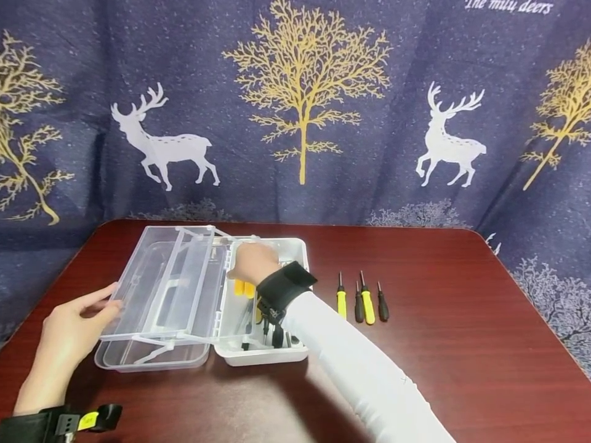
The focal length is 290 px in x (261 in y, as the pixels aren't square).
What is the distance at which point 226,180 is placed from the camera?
684mm

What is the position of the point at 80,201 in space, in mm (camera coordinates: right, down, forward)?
(-424, -44, 612)

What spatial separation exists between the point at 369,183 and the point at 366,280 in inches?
10.05

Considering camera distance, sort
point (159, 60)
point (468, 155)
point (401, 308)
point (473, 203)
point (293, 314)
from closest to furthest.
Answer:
point (293, 314) < point (159, 60) < point (401, 308) < point (468, 155) < point (473, 203)

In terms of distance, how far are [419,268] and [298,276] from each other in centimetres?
39.7

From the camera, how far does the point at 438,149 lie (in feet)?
2.096

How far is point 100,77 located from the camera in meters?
0.537

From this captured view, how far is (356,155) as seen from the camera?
0.633m

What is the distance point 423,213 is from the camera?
767 mm

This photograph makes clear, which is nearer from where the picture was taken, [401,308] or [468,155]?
[401,308]

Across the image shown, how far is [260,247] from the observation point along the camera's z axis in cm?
48.3

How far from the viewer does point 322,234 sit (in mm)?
759

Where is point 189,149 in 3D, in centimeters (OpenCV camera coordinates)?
(-22.2, -16.9, 63.0)

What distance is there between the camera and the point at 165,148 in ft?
1.994

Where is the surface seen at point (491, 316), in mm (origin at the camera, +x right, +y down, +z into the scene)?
(411, 223, 572)

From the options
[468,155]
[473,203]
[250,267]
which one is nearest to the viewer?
[250,267]

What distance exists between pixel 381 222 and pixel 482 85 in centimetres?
40.6

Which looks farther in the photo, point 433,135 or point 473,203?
point 473,203

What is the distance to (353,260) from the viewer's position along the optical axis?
68.4cm

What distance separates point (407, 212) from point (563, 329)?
1.388 ft

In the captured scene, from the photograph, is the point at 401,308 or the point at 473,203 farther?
the point at 473,203

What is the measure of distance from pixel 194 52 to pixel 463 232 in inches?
31.52

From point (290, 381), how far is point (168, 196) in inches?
20.21
